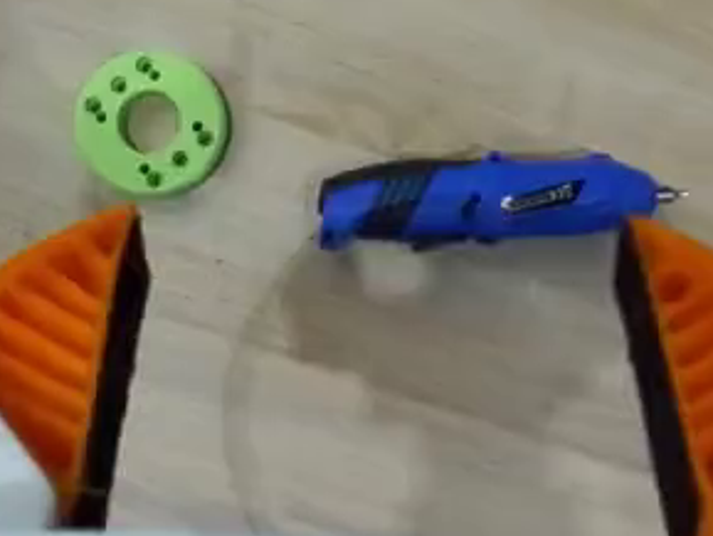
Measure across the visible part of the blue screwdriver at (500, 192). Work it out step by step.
Real span ≈ 5.0 cm
Edges: (498, 153), (503, 237)
Span in pixels = √((503 - 498)² + (237 - 153)²) = 84 px
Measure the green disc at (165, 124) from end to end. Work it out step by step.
Real span ≈ 9.0 cm
Edges: (75, 124), (228, 124)
Span in pixels = 228 - 75 = 153 px
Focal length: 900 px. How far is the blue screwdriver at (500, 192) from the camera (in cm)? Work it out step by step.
Depth = focal length × real span / span in pixels = 900 × 5.0 / 84 = 53.6 cm
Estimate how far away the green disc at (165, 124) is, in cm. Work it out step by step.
Depth = focal length × real span / span in pixels = 900 × 9.0 / 153 = 52.9 cm
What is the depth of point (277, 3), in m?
0.56
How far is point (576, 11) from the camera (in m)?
0.58
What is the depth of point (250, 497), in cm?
54.5
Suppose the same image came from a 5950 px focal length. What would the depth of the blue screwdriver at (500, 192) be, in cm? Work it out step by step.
Depth = focal length × real span / span in pixels = 5950 × 5.0 / 84 = 354.2 cm
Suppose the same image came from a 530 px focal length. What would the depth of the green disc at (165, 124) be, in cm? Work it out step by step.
Depth = focal length × real span / span in pixels = 530 × 9.0 / 153 = 31.2 cm
